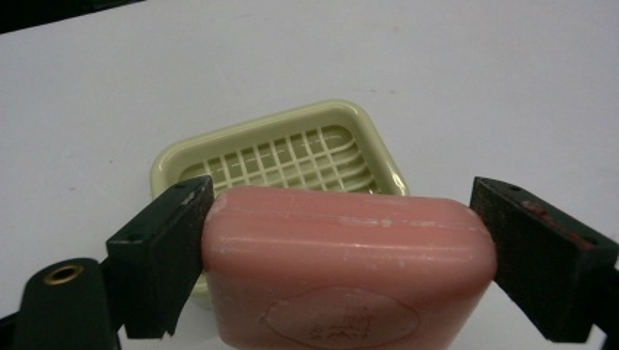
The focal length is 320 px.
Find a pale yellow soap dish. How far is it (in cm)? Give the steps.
Pixel: (282, 156)
Edges: (163, 150), (385, 147)
Size in the image = sqrt((385 - 163)^2 + (150 - 147)^2) = 222 px
True size: about 11.8 cm
Distance = focal length * true size / size in the image = 320 * 11.8 / 222 = 17.0 cm
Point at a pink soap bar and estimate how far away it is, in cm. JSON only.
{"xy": [343, 274], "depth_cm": 7.1}
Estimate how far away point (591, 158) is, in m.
0.20
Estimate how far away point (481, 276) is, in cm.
7.3
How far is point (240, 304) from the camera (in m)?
0.08
